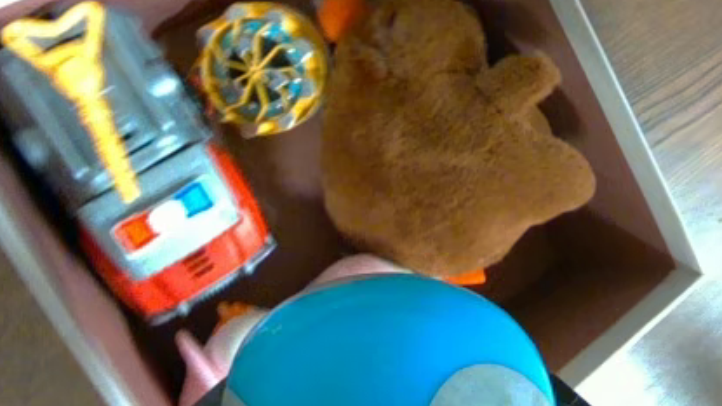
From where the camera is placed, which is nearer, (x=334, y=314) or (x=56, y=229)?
(x=334, y=314)

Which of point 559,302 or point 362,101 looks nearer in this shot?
point 362,101

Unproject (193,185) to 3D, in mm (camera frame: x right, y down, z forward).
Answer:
(-53, -6, 184)

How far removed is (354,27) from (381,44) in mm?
19

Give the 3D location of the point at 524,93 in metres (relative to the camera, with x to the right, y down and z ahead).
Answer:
(0.059, -0.039, 0.199)

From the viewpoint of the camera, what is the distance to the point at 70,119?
170mm

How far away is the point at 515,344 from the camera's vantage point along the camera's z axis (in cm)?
7.9

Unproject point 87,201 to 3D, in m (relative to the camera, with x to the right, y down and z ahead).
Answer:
(-0.082, 0.000, 0.175)

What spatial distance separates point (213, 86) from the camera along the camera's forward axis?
9.14 inches

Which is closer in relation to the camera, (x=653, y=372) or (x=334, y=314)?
(x=334, y=314)

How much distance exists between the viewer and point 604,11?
311mm

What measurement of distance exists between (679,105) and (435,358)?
319mm

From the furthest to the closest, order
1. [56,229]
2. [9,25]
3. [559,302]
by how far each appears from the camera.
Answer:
[559,302] > [56,229] > [9,25]

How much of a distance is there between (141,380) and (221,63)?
0.122 meters

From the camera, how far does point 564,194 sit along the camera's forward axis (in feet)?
0.656

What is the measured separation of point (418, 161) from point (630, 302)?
101 mm

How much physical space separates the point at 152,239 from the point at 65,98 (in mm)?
48

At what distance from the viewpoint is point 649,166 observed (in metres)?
0.209

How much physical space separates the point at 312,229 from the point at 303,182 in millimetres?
22

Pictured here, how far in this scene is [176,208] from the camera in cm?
18.0

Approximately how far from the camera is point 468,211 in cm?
20.3

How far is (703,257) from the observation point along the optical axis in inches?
12.78

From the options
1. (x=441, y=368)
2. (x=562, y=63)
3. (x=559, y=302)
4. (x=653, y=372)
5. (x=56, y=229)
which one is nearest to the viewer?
(x=441, y=368)
